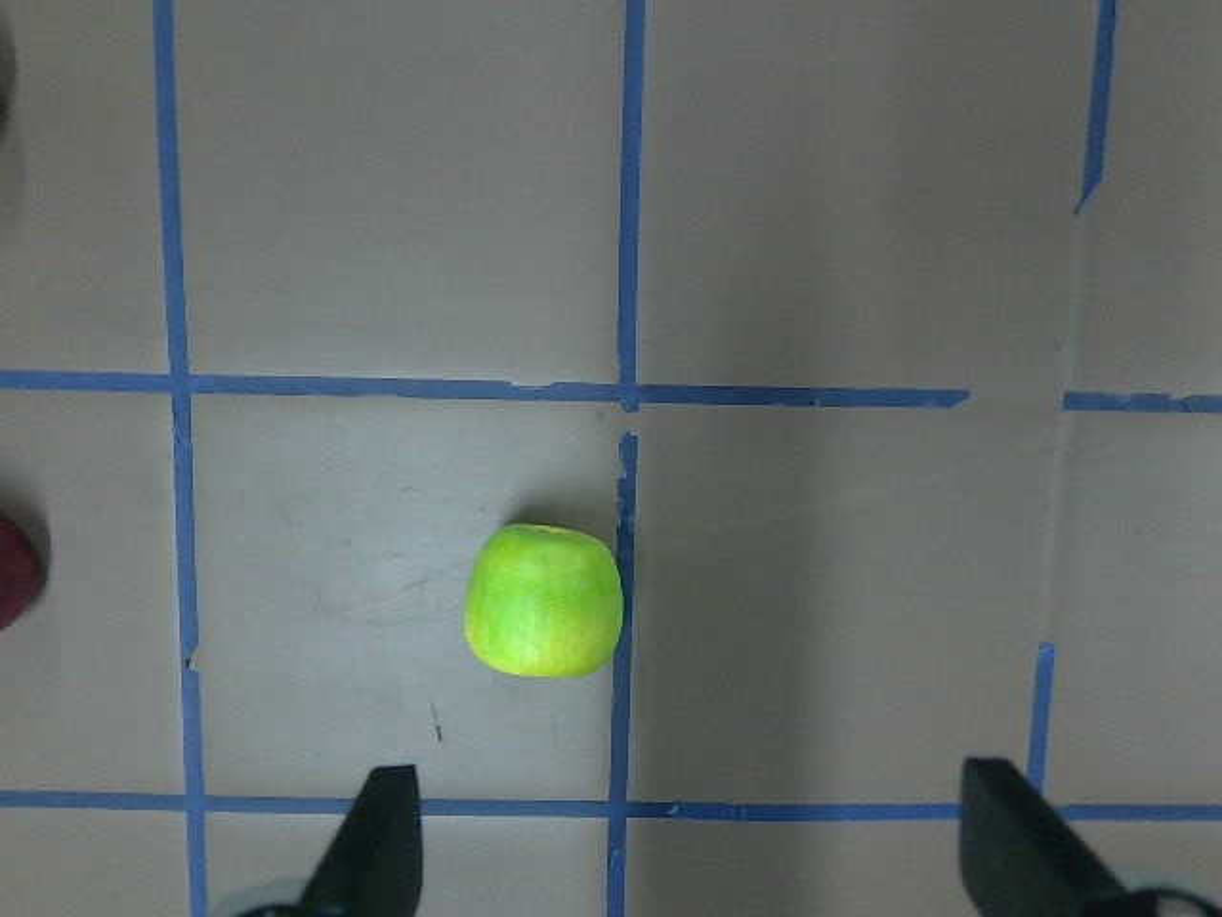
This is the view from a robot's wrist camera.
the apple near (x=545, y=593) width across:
3.0 inches
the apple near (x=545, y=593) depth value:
17.1 inches
